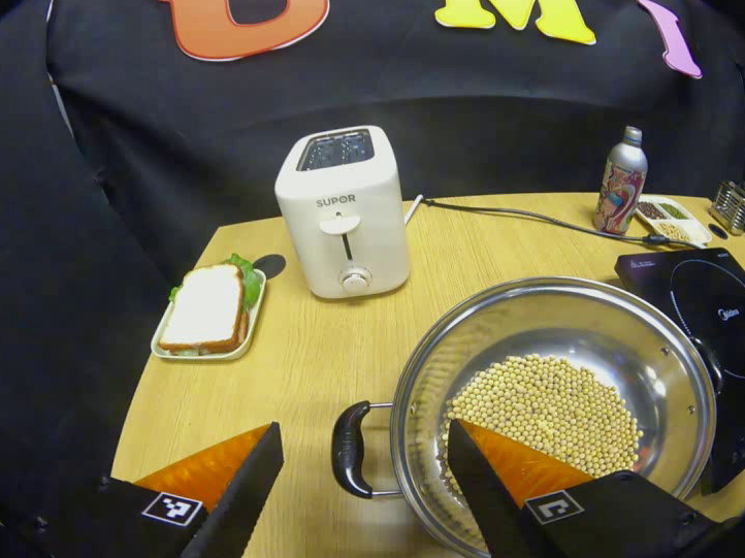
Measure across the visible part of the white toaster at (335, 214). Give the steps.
True size ≈ 10.8 cm
Edge pixels: (286, 223), (401, 203)
Size in pixels = √((401 - 286)² + (223 - 203)²) = 117 px
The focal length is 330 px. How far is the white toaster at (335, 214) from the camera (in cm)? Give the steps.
Distance from the camera = focal length × true size / size in pixels = 330 × 10.8 / 117 = 30.5 cm
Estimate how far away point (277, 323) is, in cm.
36.5
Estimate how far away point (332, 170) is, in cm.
29.1
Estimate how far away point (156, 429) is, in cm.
27.6
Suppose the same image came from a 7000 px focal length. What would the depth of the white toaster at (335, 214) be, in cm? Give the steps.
Distance from the camera = focal length × true size / size in pixels = 7000 × 10.8 / 117 = 646.2 cm
